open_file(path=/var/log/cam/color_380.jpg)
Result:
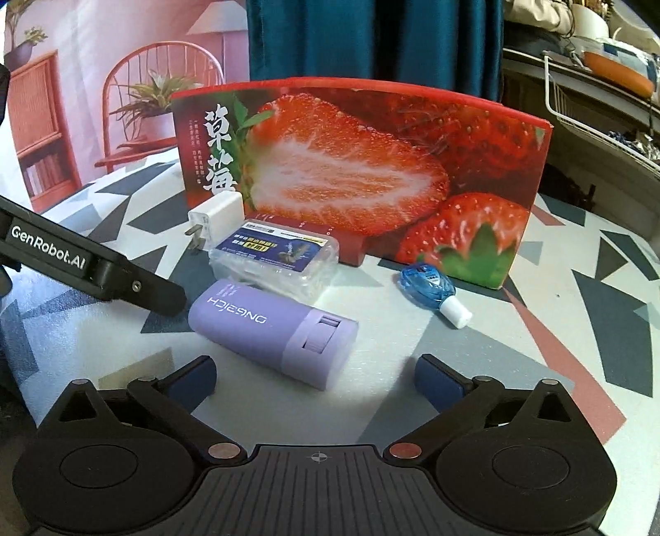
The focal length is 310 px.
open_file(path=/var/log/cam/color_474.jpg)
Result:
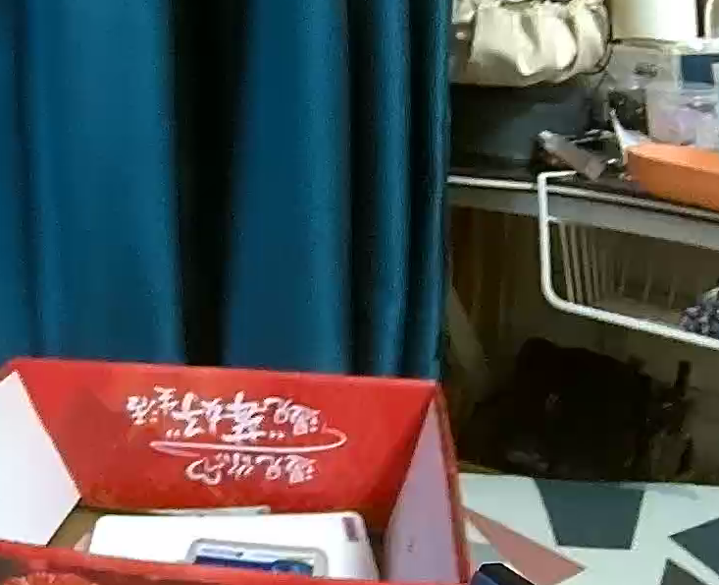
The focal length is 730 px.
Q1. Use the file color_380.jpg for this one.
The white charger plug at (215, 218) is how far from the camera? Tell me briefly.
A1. Depth: 22.8 centimeters.

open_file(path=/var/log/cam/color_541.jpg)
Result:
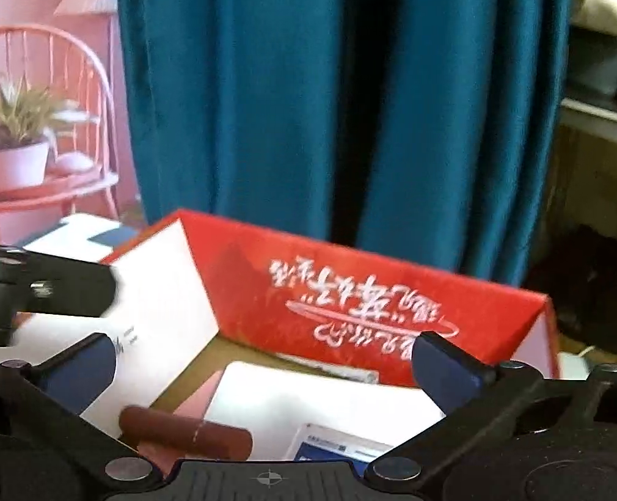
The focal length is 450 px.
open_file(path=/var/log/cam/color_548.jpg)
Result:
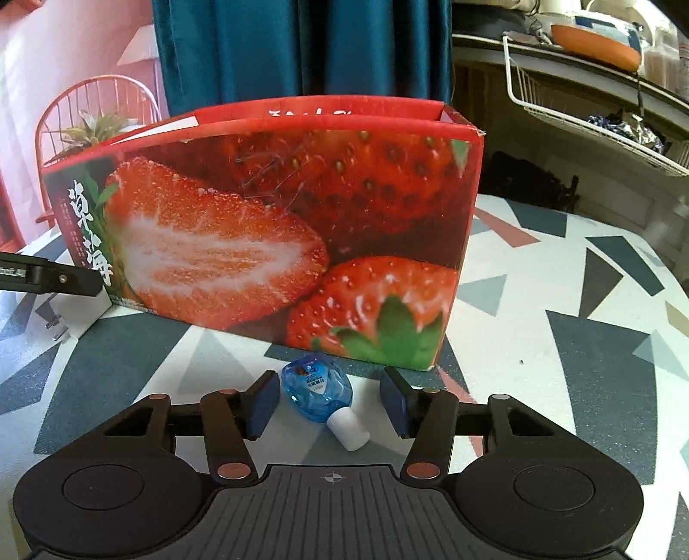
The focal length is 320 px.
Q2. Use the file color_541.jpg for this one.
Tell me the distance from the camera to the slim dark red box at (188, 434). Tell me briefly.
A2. 25.1 centimeters, roughly.

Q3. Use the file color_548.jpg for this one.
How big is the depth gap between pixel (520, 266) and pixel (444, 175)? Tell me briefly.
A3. It's 14.9 centimeters deeper.

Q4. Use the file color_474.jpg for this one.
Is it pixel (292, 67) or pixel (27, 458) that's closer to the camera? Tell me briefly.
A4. Closer: pixel (27, 458)

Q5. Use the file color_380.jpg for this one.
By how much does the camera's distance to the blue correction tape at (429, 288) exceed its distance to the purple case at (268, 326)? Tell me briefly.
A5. Close to 3.4 centimeters.

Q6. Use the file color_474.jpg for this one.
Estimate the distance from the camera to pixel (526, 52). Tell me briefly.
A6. Estimated at 67.1 centimeters.

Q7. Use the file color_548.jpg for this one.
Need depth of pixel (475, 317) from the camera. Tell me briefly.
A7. Its depth is about 20.7 centimeters.

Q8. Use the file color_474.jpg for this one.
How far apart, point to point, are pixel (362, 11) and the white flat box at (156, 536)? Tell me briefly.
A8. It's about 43.8 centimeters.

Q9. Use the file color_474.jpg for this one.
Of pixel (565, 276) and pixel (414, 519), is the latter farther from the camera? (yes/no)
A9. no

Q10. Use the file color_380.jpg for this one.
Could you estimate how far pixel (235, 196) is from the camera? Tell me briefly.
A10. It's roughly 24.8 centimeters from the lens.

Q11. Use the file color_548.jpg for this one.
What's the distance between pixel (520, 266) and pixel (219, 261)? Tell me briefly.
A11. It comes to 24.9 centimeters.

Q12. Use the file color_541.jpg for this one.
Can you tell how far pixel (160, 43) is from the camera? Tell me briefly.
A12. Looks like 42.4 centimeters.

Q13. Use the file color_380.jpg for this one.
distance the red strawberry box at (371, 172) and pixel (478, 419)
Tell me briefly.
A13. Looks like 17.1 centimeters.

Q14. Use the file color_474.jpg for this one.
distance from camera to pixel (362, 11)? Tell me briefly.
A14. I'd say 58.4 centimeters.

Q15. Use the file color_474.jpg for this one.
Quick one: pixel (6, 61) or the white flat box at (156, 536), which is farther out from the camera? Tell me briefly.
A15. Pixel (6, 61) lies farther out.

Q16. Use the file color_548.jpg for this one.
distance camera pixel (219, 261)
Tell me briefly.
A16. It's roughly 16.3 centimeters from the lens.

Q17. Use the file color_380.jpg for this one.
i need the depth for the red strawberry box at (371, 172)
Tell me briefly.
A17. That's 19.5 centimeters.

